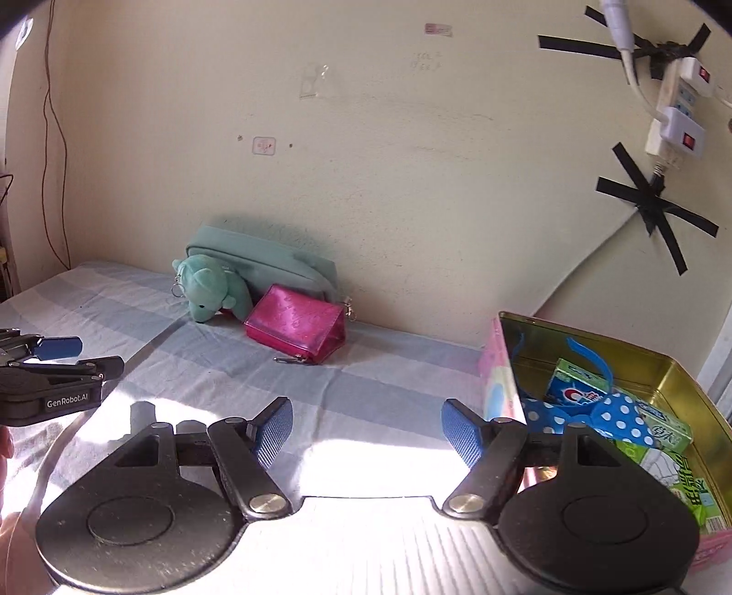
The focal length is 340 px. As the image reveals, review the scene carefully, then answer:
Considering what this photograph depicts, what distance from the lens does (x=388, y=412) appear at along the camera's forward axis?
0.29m

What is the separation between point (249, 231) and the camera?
1.350 ft

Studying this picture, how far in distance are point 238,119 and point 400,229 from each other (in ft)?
0.84

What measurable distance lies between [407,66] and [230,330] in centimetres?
35.6

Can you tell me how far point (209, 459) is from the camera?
2.98 inches

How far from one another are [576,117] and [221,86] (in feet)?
1.44

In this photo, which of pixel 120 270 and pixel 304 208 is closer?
pixel 304 208

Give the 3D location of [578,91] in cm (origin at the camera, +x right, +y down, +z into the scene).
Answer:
(23.3, -25.8, 26.7)

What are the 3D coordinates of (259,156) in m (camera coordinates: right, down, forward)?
(-0.140, -0.202, 0.370)

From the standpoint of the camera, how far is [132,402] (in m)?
0.23

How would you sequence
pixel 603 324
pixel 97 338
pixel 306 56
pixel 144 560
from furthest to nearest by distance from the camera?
1. pixel 603 324
2. pixel 306 56
3. pixel 97 338
4. pixel 144 560

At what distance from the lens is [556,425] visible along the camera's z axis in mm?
250

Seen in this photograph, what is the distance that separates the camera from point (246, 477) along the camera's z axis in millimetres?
63

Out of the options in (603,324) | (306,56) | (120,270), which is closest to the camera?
(306,56)

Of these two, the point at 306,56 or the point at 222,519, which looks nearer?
the point at 222,519

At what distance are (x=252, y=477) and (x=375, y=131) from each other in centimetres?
36.6

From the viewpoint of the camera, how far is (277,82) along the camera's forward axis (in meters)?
0.33

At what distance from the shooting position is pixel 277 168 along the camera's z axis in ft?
1.22

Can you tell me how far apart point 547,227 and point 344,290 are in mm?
256

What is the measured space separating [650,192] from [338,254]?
401 mm

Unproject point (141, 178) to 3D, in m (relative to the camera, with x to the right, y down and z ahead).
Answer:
(-0.360, -0.220, 0.406)

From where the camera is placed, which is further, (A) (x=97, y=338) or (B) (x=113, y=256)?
(B) (x=113, y=256)

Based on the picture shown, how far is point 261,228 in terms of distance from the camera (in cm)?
40.7
